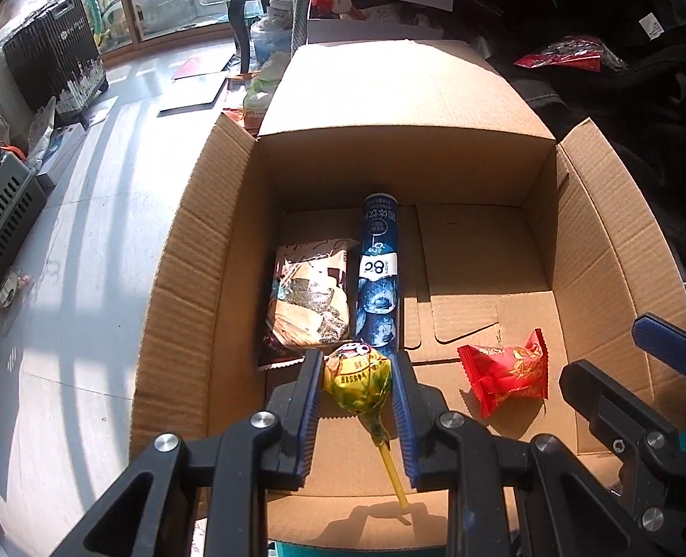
The distance between the lens and the spot at (439, 112) is 0.210 m.
Looking at the spot at (594, 469) and the spot at (323, 21), the one further back is the spot at (323, 21).
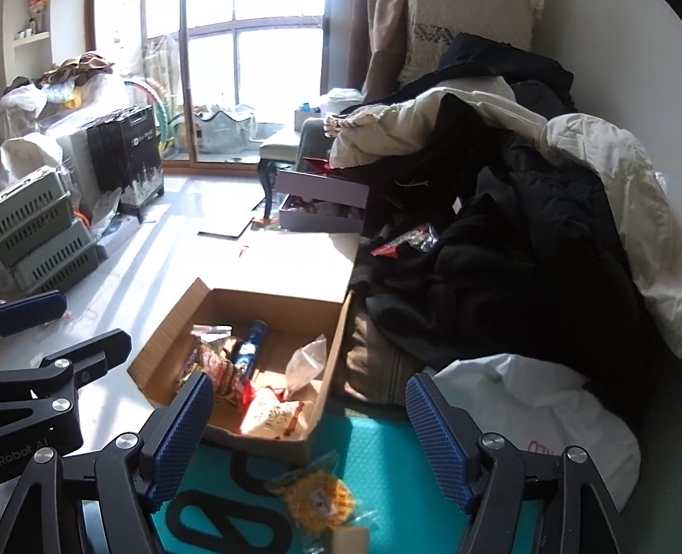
The distance between the lens and the spot at (121, 64) is 1.737 m.
Looking at the spot at (305, 68) and the spot at (421, 416), the one further back is the spot at (305, 68).
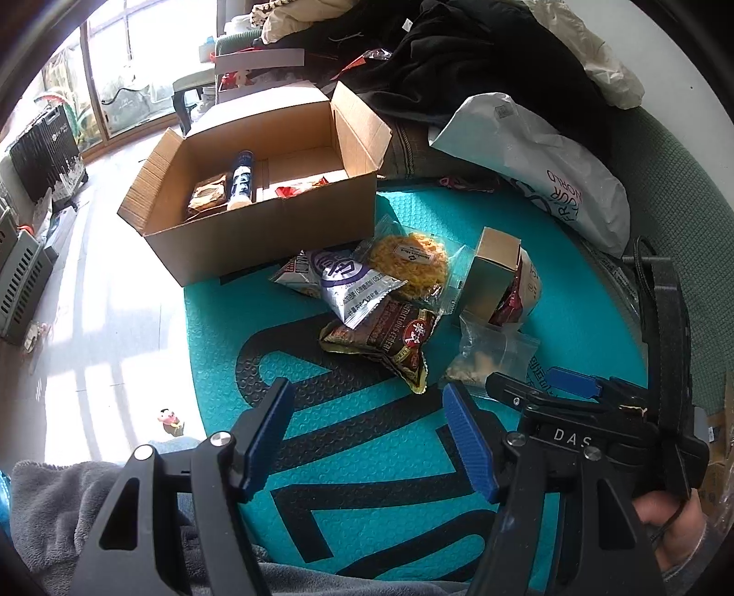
The distance between the lens and the spot at (340, 93) is 0.304 m.
Looking at the spot at (215, 152) and the spot at (487, 369), the one further back is the spot at (215, 152).
